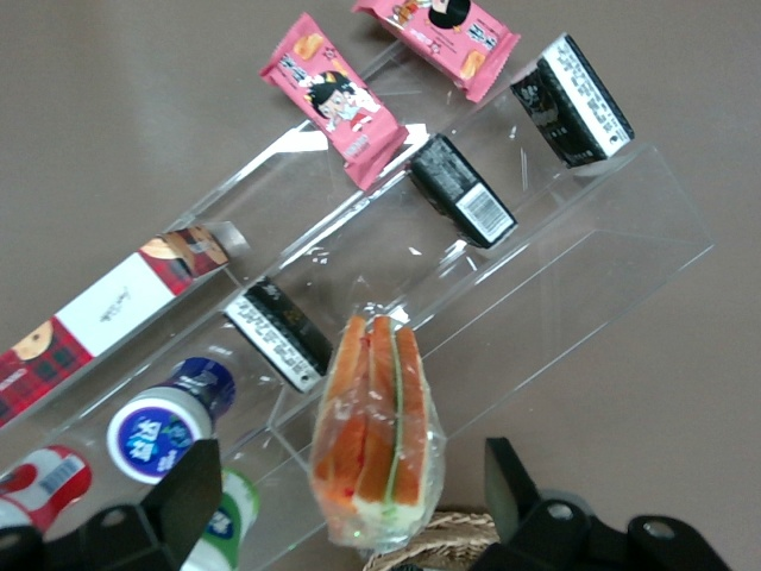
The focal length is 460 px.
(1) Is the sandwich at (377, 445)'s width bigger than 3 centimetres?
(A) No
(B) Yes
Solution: B
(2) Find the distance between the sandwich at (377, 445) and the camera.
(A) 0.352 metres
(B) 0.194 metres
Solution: B
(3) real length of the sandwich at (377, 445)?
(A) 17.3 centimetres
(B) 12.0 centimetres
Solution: B
